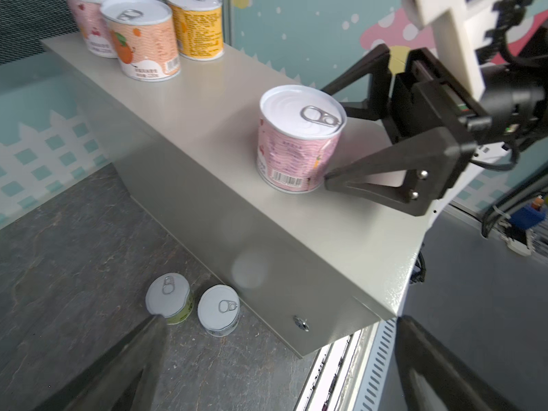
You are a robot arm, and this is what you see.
Determine the axial distance between the fingertips and the pink-labelled can @ [302, 116]. [mm] Leave out the unit. 140
Could you tell me the side and height adjustment to line the gripper up with the pink-labelled can @ [302, 116]? [mm] right 23, then up 58
